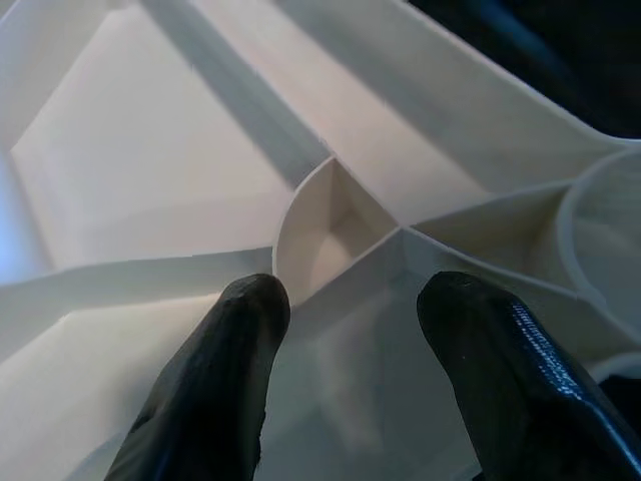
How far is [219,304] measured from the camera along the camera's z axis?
81mm

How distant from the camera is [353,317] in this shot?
120mm

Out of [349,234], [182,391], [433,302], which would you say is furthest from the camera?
[349,234]

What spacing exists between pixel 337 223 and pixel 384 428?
63 millimetres

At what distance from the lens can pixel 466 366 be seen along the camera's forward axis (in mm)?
79

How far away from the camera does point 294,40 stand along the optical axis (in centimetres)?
17.6

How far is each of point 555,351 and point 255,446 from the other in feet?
0.178

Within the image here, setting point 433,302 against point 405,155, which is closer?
point 433,302

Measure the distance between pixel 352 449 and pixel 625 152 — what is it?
10.2cm

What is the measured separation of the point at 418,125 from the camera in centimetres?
14.7

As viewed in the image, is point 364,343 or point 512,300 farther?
point 364,343

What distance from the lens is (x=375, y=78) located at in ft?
0.542

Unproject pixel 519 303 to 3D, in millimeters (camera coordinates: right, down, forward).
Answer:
(36, 12, 75)

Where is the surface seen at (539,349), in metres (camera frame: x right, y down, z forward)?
(0.034, 0.018, 0.064)

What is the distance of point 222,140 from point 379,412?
115mm

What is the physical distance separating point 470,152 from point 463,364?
80 mm

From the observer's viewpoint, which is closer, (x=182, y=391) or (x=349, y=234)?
(x=182, y=391)

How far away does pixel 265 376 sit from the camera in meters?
0.081

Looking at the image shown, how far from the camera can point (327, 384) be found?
0.115m

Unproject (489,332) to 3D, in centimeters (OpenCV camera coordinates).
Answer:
(2.9, 1.7, 7.1)

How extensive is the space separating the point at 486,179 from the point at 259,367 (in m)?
0.094

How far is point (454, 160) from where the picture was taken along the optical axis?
13.6 cm

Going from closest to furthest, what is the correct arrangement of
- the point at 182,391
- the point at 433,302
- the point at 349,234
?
the point at 182,391 → the point at 433,302 → the point at 349,234
